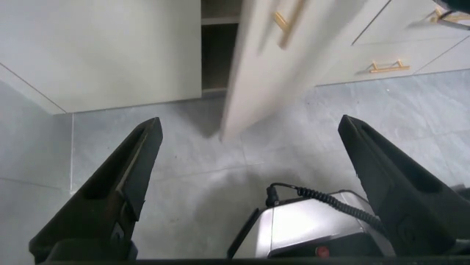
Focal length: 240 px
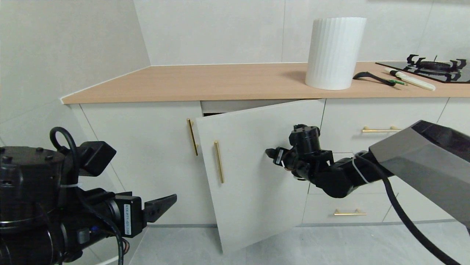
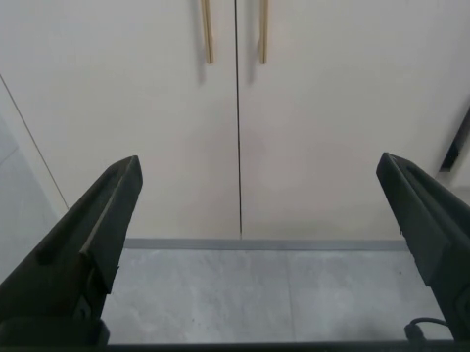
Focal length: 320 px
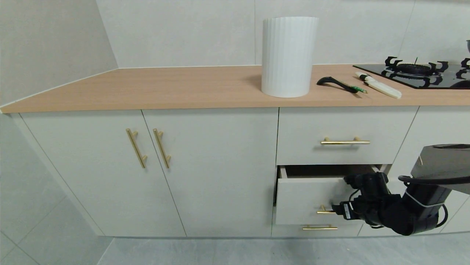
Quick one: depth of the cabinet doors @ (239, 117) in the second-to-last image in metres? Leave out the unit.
0.574
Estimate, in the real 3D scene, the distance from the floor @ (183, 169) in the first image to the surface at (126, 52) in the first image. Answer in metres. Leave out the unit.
0.409
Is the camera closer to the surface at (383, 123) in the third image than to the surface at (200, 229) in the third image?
Yes.
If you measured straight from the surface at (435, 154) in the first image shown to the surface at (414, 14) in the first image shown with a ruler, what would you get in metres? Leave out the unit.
0.611
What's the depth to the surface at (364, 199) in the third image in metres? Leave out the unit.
0.698
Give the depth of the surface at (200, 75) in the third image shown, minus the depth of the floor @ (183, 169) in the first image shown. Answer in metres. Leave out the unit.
-0.266
